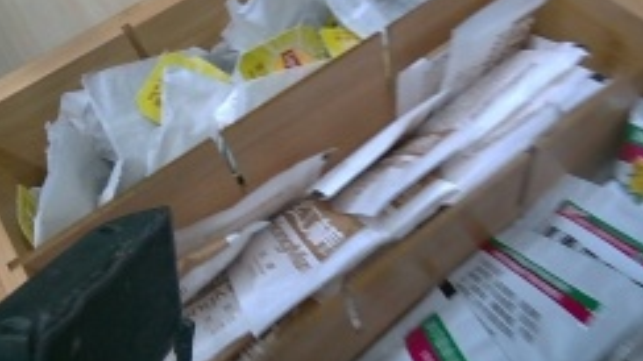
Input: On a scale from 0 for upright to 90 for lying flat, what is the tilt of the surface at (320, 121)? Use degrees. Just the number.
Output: 7
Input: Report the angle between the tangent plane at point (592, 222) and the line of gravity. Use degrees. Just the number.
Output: 59
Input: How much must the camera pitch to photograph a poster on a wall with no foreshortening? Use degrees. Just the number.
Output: 56
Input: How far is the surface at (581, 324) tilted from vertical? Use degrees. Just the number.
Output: 62
